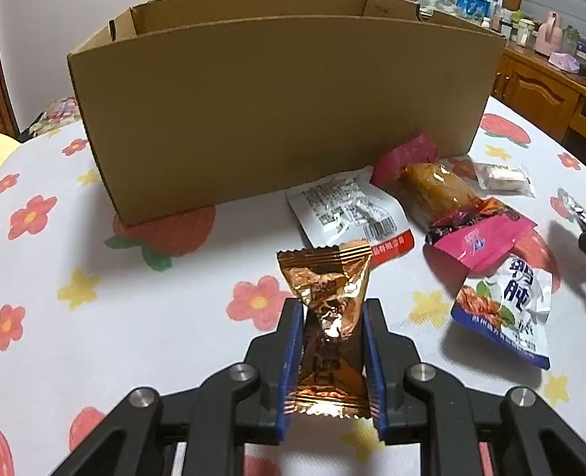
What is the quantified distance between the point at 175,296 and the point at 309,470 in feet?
0.371

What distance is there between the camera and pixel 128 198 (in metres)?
0.196

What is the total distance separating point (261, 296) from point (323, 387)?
0.276 feet

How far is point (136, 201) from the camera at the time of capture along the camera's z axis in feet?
0.653

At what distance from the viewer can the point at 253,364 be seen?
0.278 ft

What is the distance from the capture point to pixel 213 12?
0.308 m

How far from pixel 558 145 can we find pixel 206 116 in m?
0.413

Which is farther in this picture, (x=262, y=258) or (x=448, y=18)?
(x=448, y=18)

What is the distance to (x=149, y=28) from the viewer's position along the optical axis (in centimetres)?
29.4

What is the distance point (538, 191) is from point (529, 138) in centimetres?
12.2

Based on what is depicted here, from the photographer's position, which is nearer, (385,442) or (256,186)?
(385,442)

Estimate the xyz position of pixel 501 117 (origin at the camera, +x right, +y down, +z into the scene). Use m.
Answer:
(0.271, -0.159, 0.353)

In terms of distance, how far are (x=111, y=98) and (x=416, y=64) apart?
18.8cm

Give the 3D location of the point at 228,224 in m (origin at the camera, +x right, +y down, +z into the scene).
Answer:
(-0.042, -0.009, 0.214)

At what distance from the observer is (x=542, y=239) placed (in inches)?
8.00

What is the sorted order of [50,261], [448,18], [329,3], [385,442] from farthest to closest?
1. [329,3]
2. [448,18]
3. [50,261]
4. [385,442]

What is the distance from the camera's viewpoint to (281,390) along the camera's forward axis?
0.246ft

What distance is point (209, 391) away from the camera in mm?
71

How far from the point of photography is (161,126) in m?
0.169

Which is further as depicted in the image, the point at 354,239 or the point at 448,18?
the point at 448,18

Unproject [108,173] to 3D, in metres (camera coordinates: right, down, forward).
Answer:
(-0.114, -0.037, 0.177)

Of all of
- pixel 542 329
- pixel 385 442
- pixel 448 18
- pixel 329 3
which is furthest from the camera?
pixel 329 3

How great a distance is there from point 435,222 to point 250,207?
0.404ft
